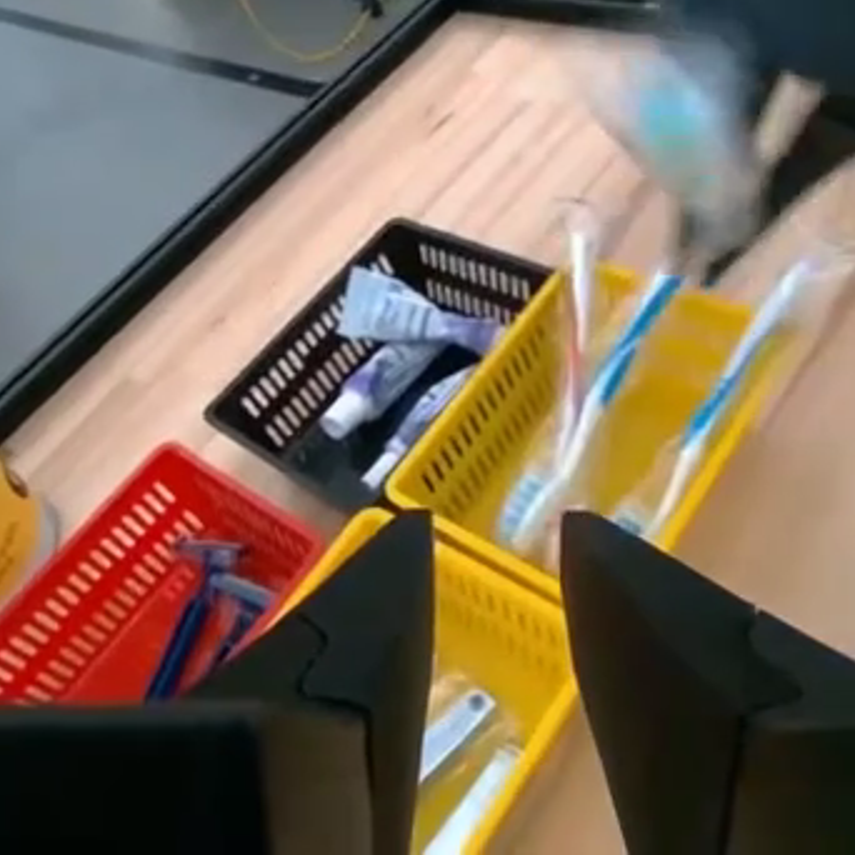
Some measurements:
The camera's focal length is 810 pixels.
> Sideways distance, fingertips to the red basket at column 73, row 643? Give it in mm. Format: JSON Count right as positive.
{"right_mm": -178}
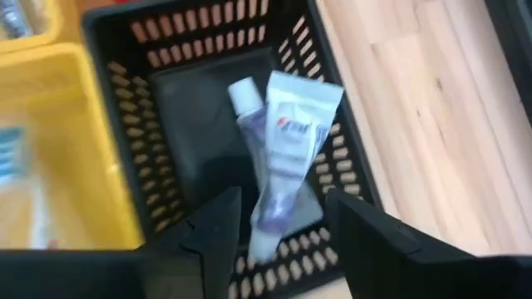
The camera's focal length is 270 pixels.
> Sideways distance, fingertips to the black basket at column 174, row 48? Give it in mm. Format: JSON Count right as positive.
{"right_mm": -63}
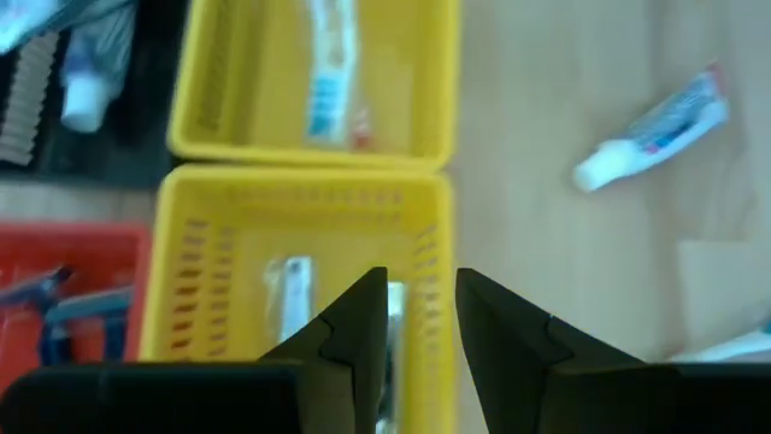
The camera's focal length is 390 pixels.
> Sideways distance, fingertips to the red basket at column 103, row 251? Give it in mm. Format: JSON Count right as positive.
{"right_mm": -133}
